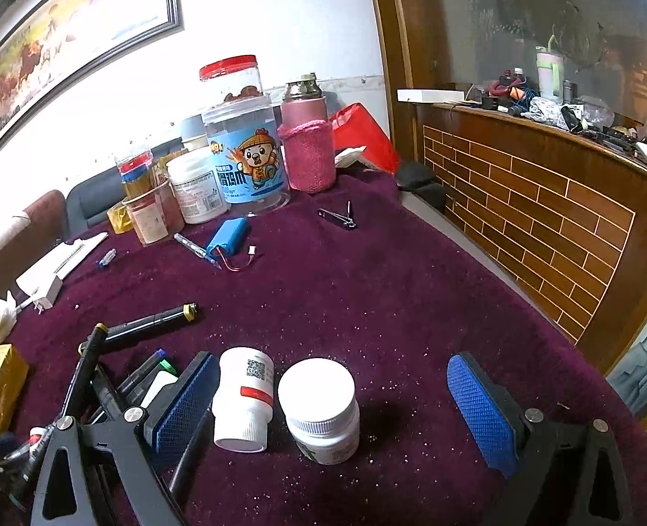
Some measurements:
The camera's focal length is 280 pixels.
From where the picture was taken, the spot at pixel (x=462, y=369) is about 93 millimetres away.
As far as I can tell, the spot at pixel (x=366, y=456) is 120 millimetres from the camera.
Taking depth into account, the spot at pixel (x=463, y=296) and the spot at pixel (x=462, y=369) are 86 millimetres apart.
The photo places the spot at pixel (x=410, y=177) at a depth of 1078 millimetres.
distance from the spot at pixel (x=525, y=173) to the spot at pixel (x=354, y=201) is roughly 618 millimetres
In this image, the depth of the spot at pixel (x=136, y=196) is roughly 337 millimetres.
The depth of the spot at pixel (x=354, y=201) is 339 millimetres.
